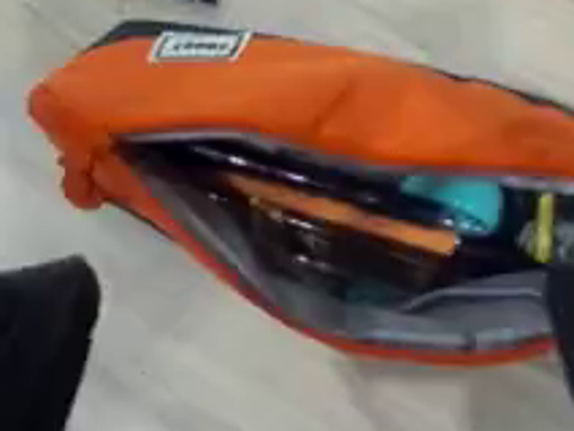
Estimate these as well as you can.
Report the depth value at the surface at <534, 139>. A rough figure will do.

313 millimetres.

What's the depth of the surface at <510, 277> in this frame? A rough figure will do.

373 millimetres.

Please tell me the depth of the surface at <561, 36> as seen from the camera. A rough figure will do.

396 millimetres.

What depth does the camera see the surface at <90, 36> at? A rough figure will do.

441 millimetres.

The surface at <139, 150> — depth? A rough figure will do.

345 millimetres.

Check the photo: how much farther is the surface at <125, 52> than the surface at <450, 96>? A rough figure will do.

62 millimetres.

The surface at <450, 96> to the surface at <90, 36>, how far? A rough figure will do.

185 millimetres.

